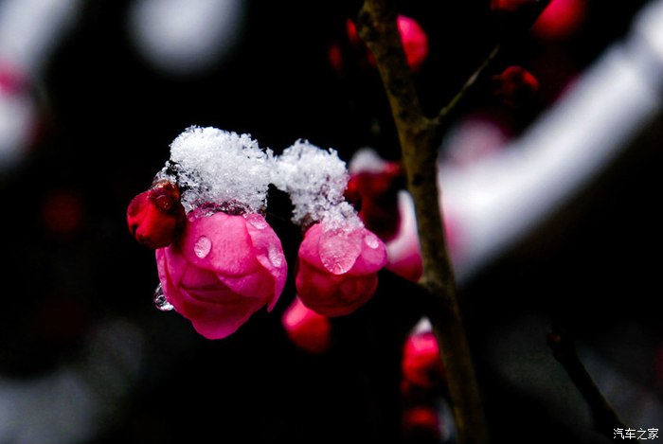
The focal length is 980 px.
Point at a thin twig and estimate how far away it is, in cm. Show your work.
Position in the image: (467, 85)
Endpoints: (436, 124), (499, 45)
Size in the image = √((499 - 436)² + (124 - 45)²) = 101 px
True size ≈ 1.0 cm
Depth = focal length · true size / size in the image = 980 · 1.0 / 101 = 9.7 cm
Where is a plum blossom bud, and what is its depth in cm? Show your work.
Position in the image: (223, 271)
Endpoints: (172, 305), (276, 234)
Size in the image = √((276 - 172)² + (305 - 234)²) = 126 px
True size ≈ 1.2 cm
Depth = focal length · true size / size in the image = 980 · 1.2 / 126 = 9.3 cm
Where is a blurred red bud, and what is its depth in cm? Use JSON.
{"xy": [156, 215], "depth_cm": 8.9}
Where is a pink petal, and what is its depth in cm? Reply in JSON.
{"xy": [268, 253], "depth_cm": 9.2}
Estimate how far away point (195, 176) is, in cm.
9.5
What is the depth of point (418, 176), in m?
0.102
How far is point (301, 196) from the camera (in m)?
0.098
